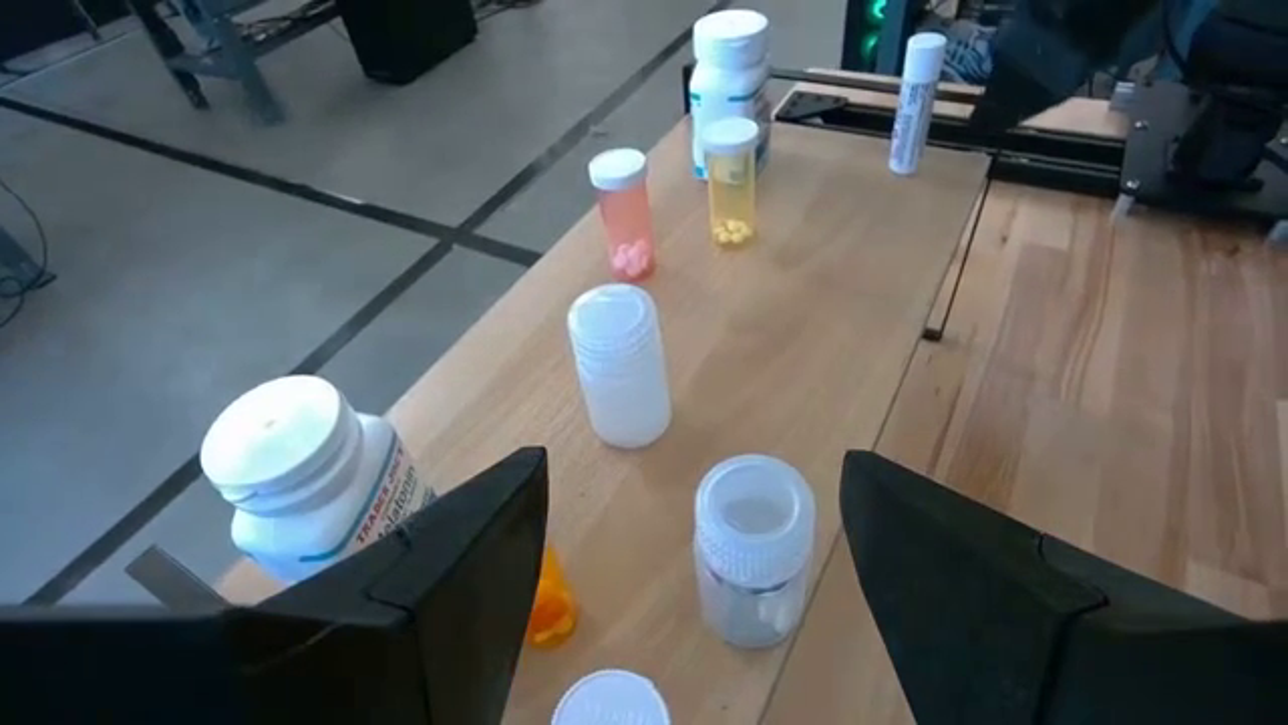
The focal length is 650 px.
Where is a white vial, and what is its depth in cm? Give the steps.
Location: (753, 510)
Opposite edges: (695, 551), (812, 551)
Span in pixels = 812 - 695 = 117 px
Real span ≈ 3.0 cm
Distance = focal length × real span / span in pixels = 650 × 3.0 / 117 = 16.7 cm
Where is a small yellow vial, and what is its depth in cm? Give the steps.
Location: (731, 133)
Opposite edges: (729, 117), (729, 246)
Span in pixels = 246 - 117 = 129 px
Real span ≈ 6.4 cm
Distance = focal length × real span / span in pixels = 650 × 6.4 / 129 = 32.2 cm
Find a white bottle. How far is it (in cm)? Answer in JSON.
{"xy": [306, 462], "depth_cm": 17.3}
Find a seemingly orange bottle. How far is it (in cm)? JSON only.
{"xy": [552, 623], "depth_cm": 21.3}
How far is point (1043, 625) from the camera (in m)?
0.062
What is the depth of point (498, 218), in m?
2.237
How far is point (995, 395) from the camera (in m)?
0.448
